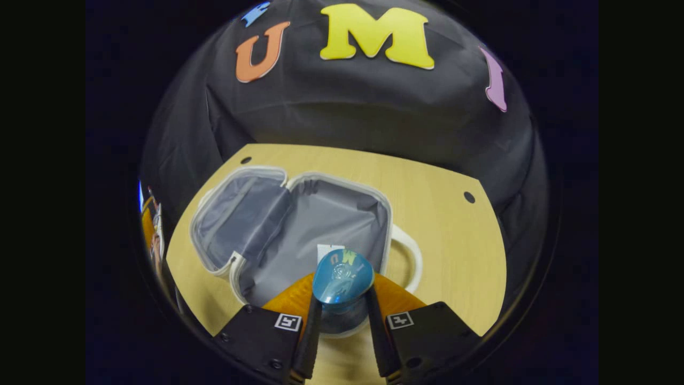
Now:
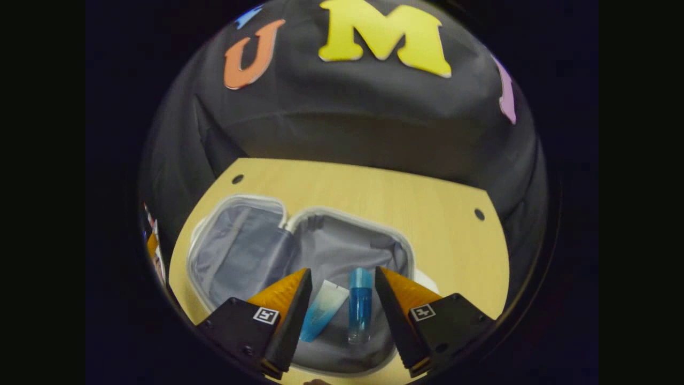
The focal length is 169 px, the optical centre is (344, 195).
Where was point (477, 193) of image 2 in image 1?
[468, 179]
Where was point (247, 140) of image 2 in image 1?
[256, 127]
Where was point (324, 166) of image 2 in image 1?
[323, 149]
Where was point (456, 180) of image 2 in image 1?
[446, 165]
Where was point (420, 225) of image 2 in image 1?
[405, 198]
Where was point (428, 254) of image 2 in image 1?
[412, 223]
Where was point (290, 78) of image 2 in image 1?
[296, 73]
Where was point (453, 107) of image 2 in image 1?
[437, 96]
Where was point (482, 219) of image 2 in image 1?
[472, 201]
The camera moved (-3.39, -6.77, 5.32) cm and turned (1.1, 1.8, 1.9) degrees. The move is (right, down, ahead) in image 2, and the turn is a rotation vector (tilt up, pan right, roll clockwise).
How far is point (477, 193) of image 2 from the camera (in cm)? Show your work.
Match in image 1: (468, 179)
Lens distortion: too large to triangulate
Estimated depth: about 43.4 cm
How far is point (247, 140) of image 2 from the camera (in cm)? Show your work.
Match in image 1: (256, 127)
Lens distortion: too large to triangulate
Estimated depth: about 60.6 cm
